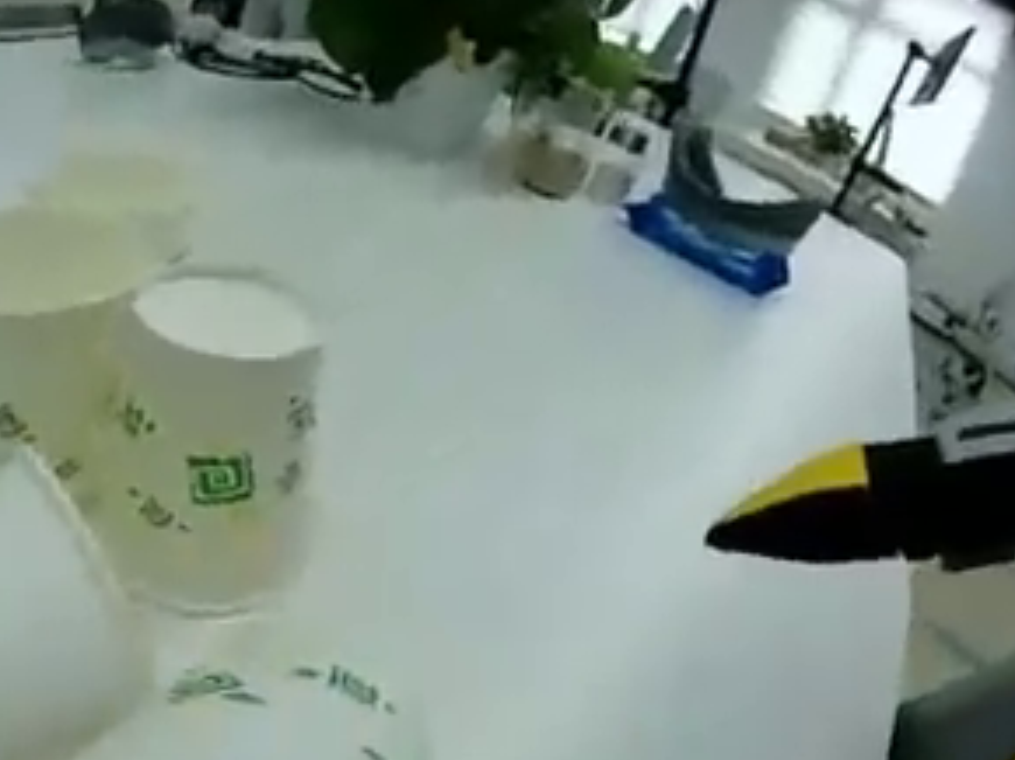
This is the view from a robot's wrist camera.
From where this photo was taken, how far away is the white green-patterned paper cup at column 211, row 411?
17.8cm.

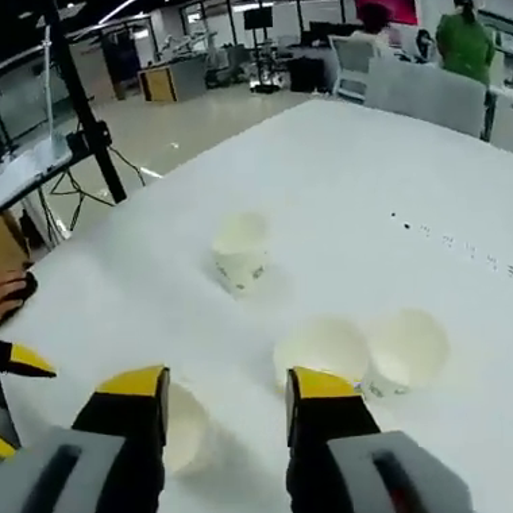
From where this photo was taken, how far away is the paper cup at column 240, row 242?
30.6cm.

